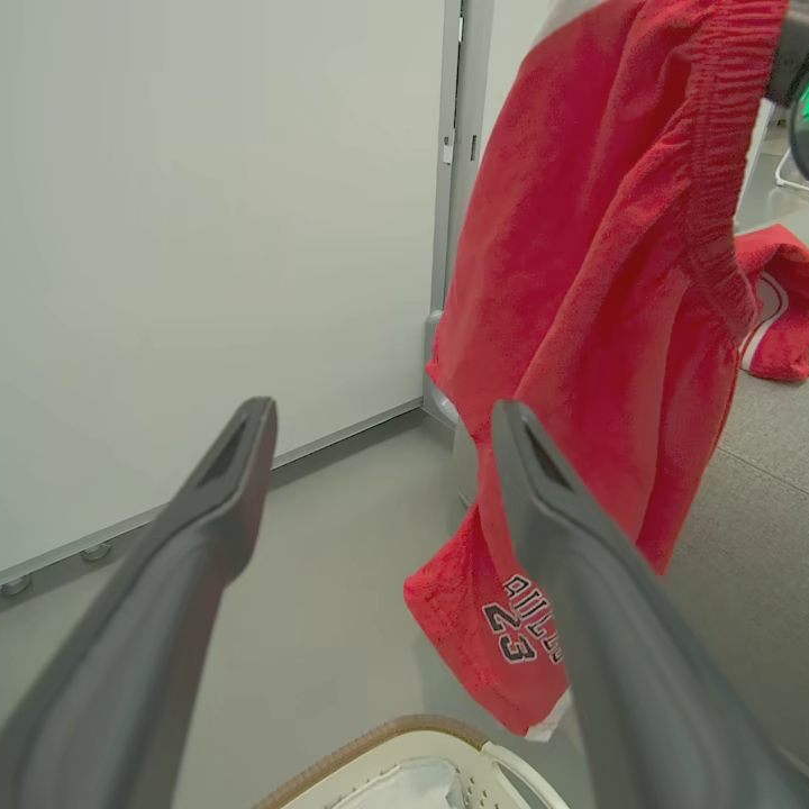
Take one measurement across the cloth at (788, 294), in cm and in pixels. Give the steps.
Real size ≈ 12.6 cm
Opposite edges: (786, 228), (792, 379)
Size in pixels = √((792 - 786)² + (379 - 228)²) = 151 px
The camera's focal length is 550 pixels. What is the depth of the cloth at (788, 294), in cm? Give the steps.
Depth = focal length × real size / size in pixels = 550 × 12.6 / 151 = 45.9 cm
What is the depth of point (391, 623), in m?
0.665
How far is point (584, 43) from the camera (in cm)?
20.6
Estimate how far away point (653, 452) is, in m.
0.238
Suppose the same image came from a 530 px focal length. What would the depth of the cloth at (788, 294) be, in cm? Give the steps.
Depth = focal length × real size / size in pixels = 530 × 12.6 / 151 = 44.2 cm
